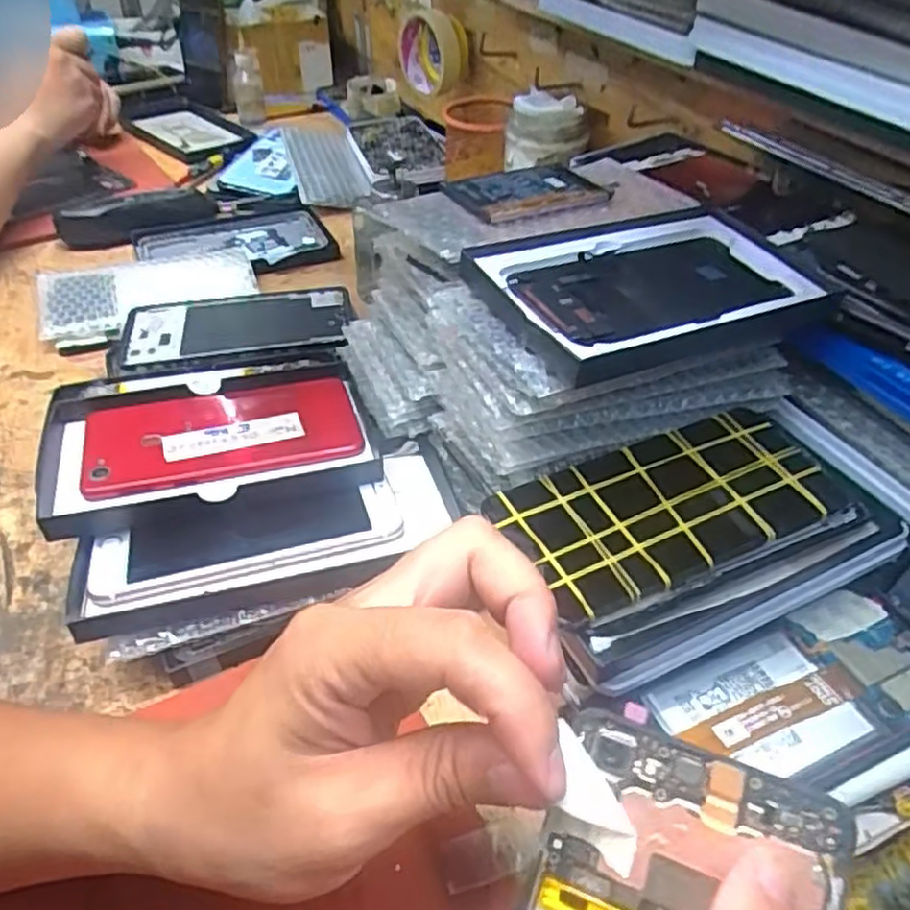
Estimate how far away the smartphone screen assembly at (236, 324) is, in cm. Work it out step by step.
Opposite edges: (118, 340), (355, 316)
True span across the view: about 17.7 cm
Span in pixels = sqrt((355 - 118)^2 + (340 - 316)^2) = 238 px
Focal length: about 720 px
Distance from the camera = focal length * true span / span in pixels = 720 * 17.7 / 238 = 53.5 cm
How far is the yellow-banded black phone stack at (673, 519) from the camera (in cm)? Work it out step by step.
Opposite edges: (485, 503), (858, 512)
True span across the view: about 17.6 cm
Span in pixels = sqrt((858 - 485)^2 + (512 - 503)^2) = 373 px
Distance from the camera = focal length * true span / span in pixels = 720 * 17.6 / 373 = 34.0 cm
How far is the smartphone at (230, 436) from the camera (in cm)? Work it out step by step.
Opposite edges: (83, 457), (356, 413)
True span across the view: about 16.5 cm
Span in pixels = sqrt((356 - 83)^2 + (457 - 413)^2) = 277 px
Distance from the camera = focal length * true span / span in pixels = 720 * 16.5 / 277 = 42.9 cm
